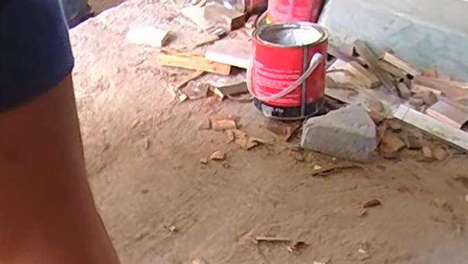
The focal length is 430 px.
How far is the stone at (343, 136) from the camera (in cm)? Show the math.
Endpoints: (301, 133), (376, 133)
True size ≈ 14.5 cm
Apparent size = 376 − 301 = 75 px
Distance from the camera = focal length × true size ÷ apparent size = 430 × 14.5 ÷ 75 = 83.1 cm
